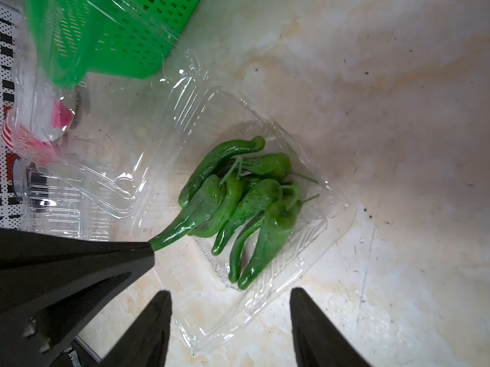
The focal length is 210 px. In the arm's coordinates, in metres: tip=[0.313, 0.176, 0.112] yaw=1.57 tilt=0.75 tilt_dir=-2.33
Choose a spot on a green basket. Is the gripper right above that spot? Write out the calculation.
Green basket: pixel (108, 37)
Spot straight below the gripper: (297, 254)
Offset right in the picture ≈ -0.136 m
Offset up in the picture ≈ 0.175 m
Picture right, in the arm's axes = (cos(yaw), sin(yaw)) = (cos(1.57), sin(1.57)) = (0.001, 1.000)
Picture up, in the arm's axes = (-sin(yaw), cos(yaw)) = (-1.000, 0.001)
Move = offset right × picture right + offset up × picture up = -0.136 × (0.001, 1.000) + 0.175 × (-1.000, 0.001) = (-0.175, -0.136) m
Target = tip + move = (0.313, 0.176) + (-0.175, -0.136) = (0.138, 0.040) m
Distance to move = √((-0.175)² + (-0.136)²) = 0.222 m
Lined up (within 0.02 m)? 0.222 ≥ 0.02, so no
